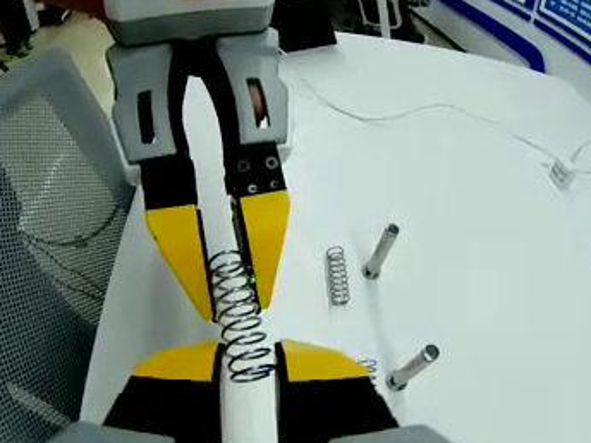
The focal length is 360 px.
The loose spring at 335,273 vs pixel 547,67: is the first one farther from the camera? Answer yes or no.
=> no
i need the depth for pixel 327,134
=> I'd estimate 45.5 centimetres.
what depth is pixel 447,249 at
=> Estimated at 34.6 centimetres.
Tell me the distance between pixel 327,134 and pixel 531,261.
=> They're about 30.0 centimetres apart.
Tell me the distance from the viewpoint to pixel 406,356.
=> Roughly 26.5 centimetres.
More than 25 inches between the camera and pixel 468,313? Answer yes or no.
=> no
